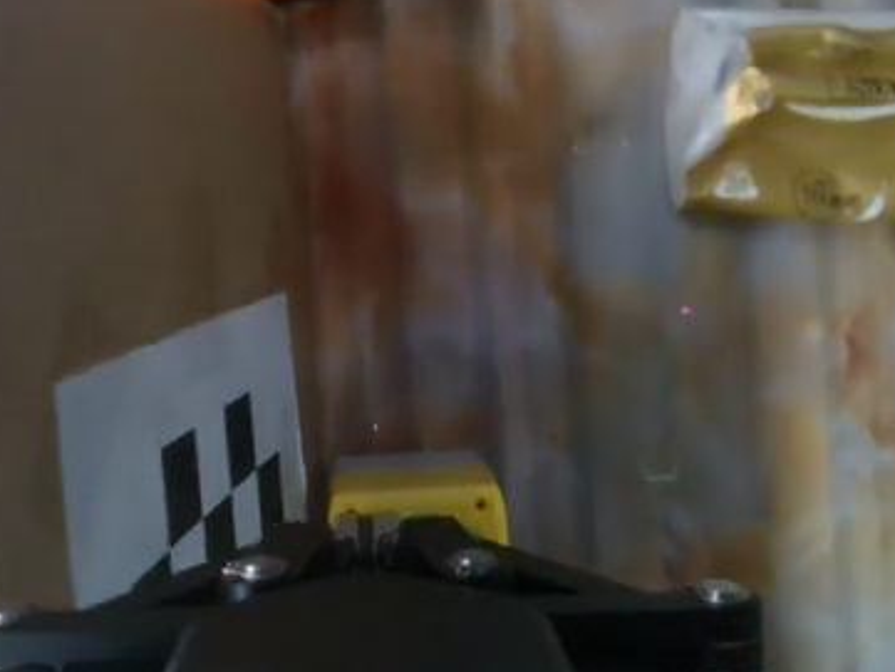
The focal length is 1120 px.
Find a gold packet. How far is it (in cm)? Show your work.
Location: (844, 115)
Opposite edges: (846, 221), (849, 16)
Apparent span = sqrt((849 - 846)^2 + (221 - 16)^2) = 205 px
Physical span ≈ 8.9 cm
Distance from the camera = focal length * physical span / apparent span = 1120 * 8.9 / 205 = 48.6 cm
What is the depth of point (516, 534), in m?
0.517
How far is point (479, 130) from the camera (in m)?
0.508
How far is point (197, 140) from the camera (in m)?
0.376
